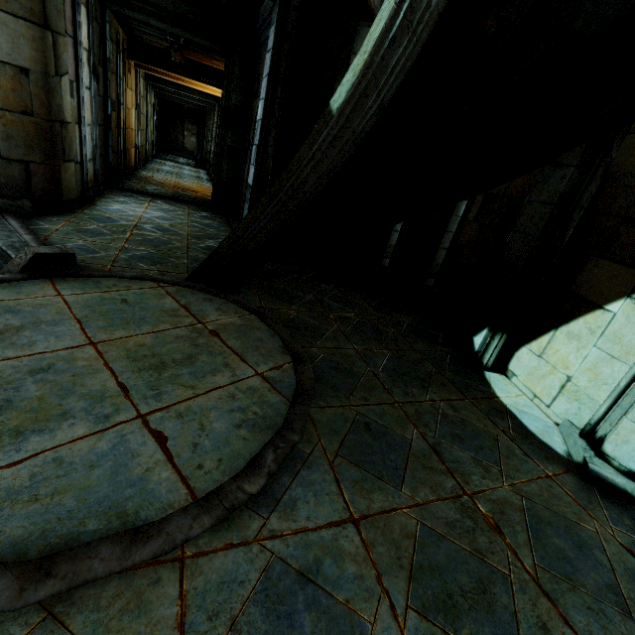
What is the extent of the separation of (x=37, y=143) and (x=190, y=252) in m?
2.74

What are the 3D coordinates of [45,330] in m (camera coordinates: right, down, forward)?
(-2.34, 0.11, 2.72)

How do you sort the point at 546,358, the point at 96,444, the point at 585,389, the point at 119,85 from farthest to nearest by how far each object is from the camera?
the point at 119,85
the point at 546,358
the point at 585,389
the point at 96,444

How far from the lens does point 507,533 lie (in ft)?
6.76

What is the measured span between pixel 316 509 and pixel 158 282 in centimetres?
342

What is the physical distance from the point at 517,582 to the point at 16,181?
24.7 ft

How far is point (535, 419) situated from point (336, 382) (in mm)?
2199

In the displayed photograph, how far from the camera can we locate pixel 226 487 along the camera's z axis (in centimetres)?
184

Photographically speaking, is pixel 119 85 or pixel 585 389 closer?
pixel 585 389

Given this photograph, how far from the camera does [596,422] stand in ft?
9.56

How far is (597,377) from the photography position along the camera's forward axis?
10.1 ft

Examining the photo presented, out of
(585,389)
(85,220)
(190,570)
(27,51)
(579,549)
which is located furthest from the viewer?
(85,220)

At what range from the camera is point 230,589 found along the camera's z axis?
145cm

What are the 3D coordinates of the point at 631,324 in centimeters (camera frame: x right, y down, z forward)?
(285, 7, 288)

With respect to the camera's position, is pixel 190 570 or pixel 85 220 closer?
pixel 190 570

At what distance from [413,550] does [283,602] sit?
791mm

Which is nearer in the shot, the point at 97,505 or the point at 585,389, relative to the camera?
the point at 97,505

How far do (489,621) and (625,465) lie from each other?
80.4 inches

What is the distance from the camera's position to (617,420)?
107 inches

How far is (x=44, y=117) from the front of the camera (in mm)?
4871

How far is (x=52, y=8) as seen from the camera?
461 cm

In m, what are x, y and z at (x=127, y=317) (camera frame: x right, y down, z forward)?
(-1.92, 0.01, 3.21)

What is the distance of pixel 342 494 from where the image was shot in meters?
2.02
